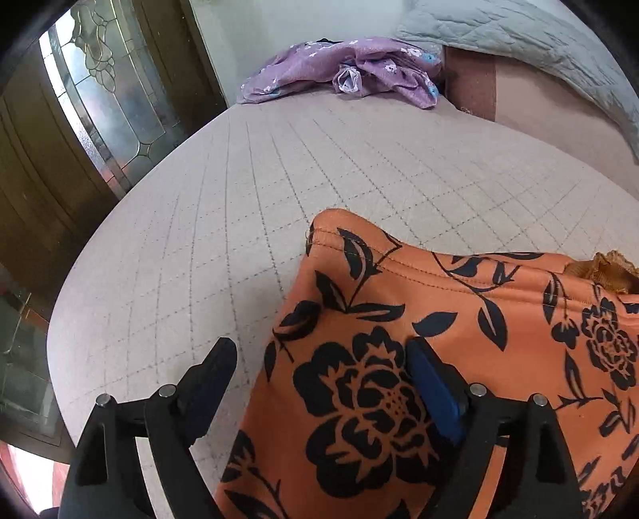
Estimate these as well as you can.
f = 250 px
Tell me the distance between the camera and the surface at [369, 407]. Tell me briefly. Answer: Looks like 8.2 centimeters.
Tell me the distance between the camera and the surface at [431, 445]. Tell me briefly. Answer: Looks like 7.1 centimeters.
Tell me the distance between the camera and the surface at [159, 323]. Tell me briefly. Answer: Looks like 15.7 centimeters.
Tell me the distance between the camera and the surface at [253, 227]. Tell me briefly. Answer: Looks like 20.1 centimeters.
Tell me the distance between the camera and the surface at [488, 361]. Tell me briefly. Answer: Looks like 9.3 centimeters.
